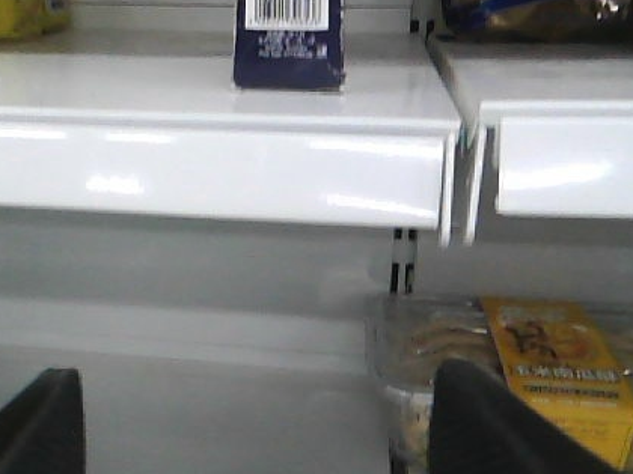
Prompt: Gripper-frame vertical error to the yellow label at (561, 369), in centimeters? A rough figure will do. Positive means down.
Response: 19

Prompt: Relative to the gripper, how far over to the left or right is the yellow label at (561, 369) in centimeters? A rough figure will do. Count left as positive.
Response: -20

